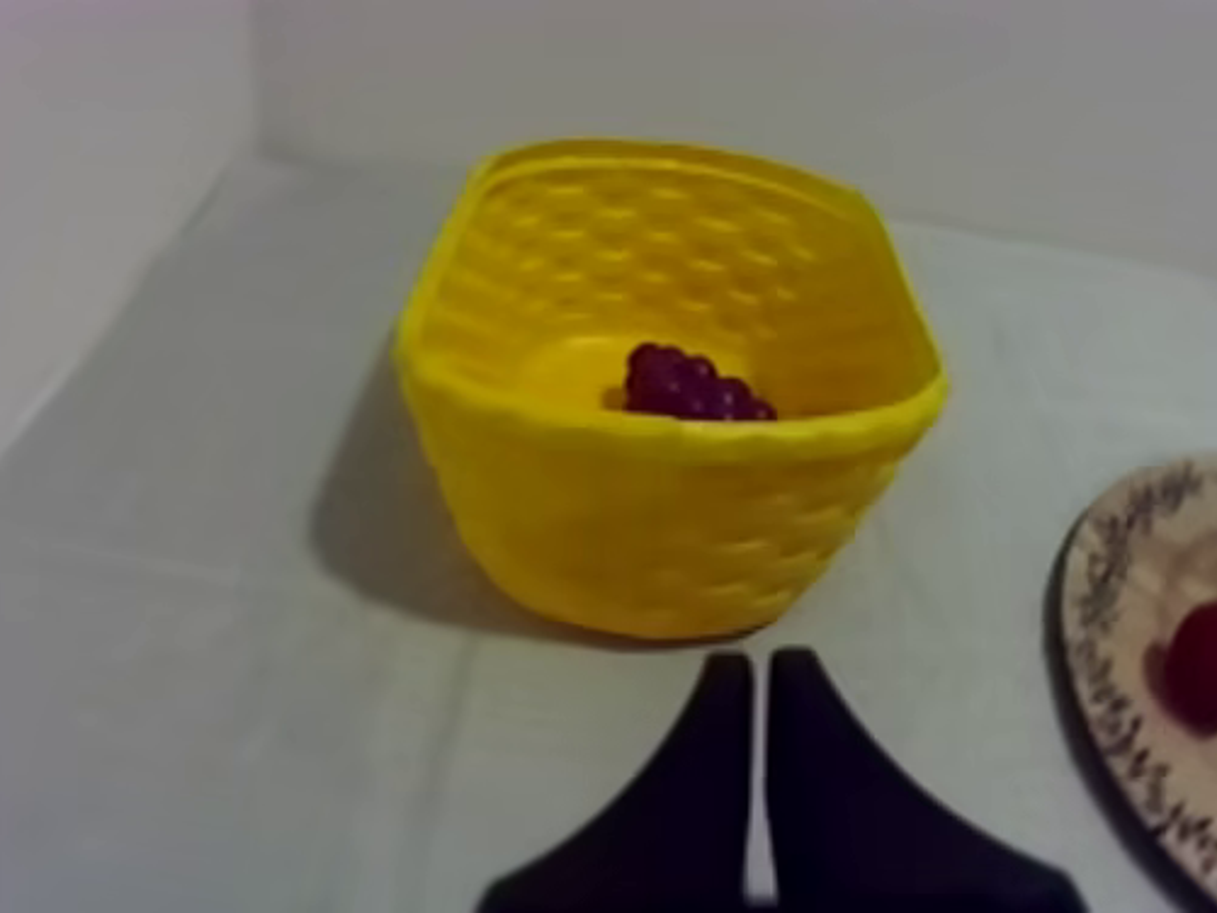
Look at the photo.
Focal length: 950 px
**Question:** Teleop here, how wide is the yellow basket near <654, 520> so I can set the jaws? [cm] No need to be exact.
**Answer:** Approx. 17 centimeters.

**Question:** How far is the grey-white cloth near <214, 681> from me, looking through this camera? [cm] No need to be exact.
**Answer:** Approx. 30 centimeters.

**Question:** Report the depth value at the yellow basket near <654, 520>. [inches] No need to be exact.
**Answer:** Approx. 12 inches.

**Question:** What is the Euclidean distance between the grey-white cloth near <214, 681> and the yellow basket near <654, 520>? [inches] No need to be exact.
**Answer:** Approx. 7 inches.

